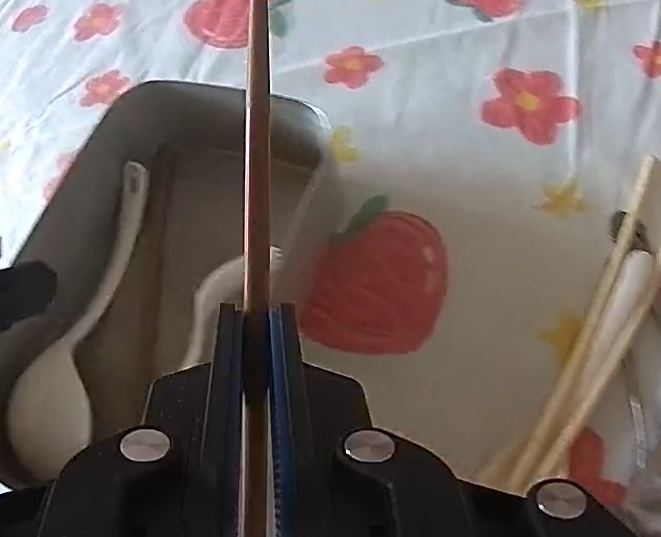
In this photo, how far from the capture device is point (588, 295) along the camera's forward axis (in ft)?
0.89

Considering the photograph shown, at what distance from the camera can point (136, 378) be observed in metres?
0.28

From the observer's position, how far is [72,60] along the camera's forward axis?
1.313 feet

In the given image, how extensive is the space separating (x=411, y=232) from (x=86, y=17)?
1.031 ft

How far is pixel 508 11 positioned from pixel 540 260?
18.0 centimetres

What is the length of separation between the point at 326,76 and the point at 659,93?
20.4cm

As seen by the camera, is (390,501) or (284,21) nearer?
(390,501)

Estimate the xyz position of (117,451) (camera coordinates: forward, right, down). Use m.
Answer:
(0.080, -0.029, 0.026)

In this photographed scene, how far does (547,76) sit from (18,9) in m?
0.43

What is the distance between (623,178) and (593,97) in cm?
5.7

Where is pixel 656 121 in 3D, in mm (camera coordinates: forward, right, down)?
(309, 188, -75)

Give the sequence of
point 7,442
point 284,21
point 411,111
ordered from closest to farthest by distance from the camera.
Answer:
point 7,442, point 411,111, point 284,21

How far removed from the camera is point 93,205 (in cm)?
30.1

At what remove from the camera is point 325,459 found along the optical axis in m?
0.09

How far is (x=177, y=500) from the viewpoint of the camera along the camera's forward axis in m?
0.08

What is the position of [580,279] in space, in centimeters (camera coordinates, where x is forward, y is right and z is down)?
(27.5, 11.8, 0.8)

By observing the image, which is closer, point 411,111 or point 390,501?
point 390,501

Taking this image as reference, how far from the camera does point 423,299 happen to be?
28.3 cm

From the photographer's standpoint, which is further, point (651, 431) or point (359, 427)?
point (651, 431)

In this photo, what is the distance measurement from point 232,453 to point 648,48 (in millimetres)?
366

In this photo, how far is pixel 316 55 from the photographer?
36.6cm

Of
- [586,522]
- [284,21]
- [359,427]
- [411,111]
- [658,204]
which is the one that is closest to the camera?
[586,522]

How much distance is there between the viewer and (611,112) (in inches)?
12.45
